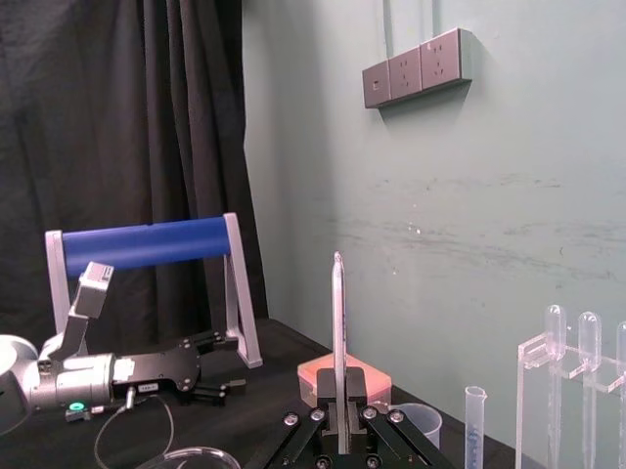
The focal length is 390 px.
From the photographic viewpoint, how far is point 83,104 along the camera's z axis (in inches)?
45.26

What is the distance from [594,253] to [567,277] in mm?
55

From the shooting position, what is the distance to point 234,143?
3.353ft

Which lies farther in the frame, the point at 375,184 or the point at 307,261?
the point at 307,261

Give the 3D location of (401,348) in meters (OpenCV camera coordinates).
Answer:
(0.215, 0.274, 0.978)

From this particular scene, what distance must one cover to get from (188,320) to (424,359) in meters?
0.711

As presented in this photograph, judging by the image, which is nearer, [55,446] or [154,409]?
[55,446]

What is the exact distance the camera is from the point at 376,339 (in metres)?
1.063

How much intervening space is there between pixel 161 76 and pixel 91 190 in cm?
41.0

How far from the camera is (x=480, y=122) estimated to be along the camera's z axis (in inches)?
27.59

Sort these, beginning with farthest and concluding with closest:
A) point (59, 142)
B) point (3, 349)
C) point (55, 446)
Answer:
point (59, 142), point (55, 446), point (3, 349)

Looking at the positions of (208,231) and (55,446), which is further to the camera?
(208,231)

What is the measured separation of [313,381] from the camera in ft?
1.779

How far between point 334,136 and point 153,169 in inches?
21.18

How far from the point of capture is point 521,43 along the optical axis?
62.0 cm

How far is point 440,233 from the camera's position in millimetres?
816

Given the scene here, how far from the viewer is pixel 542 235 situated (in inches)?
25.07

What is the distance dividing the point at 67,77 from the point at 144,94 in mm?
219

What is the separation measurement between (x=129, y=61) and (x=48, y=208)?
0.512 metres

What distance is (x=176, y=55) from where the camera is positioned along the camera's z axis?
103.1cm

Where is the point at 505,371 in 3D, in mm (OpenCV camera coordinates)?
(362, 253, 735)

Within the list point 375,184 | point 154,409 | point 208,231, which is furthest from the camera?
point 375,184

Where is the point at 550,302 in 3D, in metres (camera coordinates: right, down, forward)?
(0.392, 0.104, 0.643)
